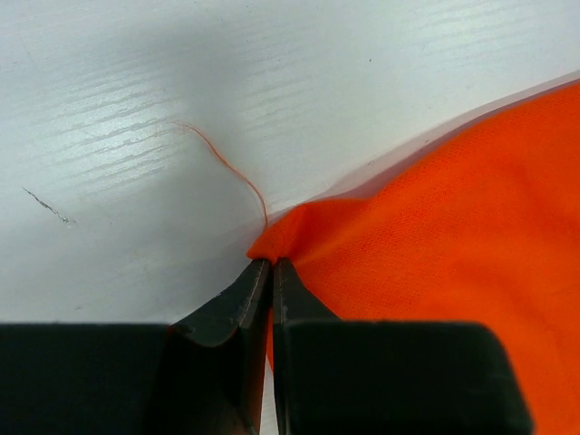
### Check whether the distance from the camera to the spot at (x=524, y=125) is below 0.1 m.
no

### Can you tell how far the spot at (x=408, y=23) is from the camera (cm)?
13.3 cm

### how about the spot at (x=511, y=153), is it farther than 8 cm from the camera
yes

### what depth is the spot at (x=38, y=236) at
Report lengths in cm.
12.1 cm

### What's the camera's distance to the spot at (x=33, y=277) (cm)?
12.5 cm

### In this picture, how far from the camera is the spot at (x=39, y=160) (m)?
0.114 m

